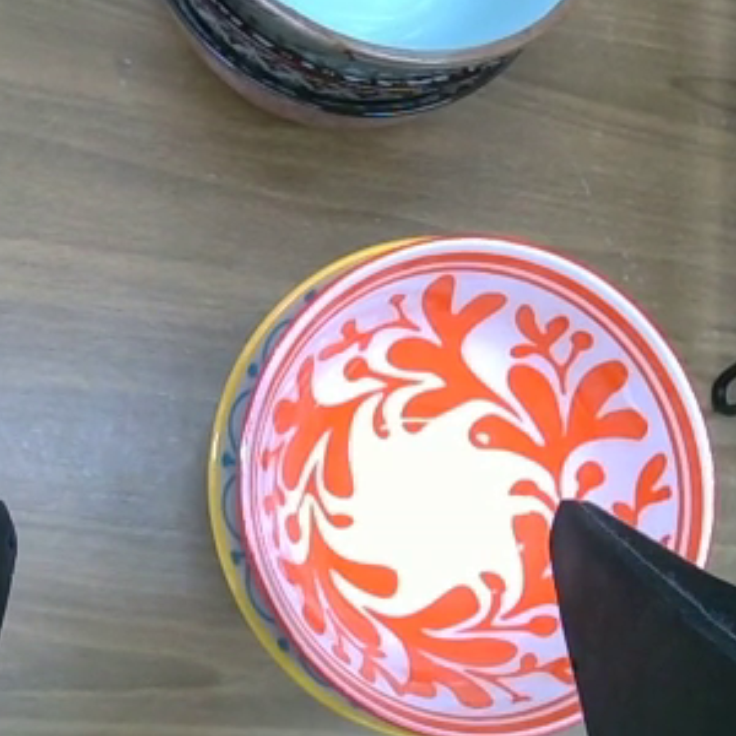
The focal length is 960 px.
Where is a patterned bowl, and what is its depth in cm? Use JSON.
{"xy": [477, 477], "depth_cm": 26.3}
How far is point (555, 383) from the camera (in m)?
0.255
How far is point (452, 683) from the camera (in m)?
0.228
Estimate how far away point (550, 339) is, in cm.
24.6
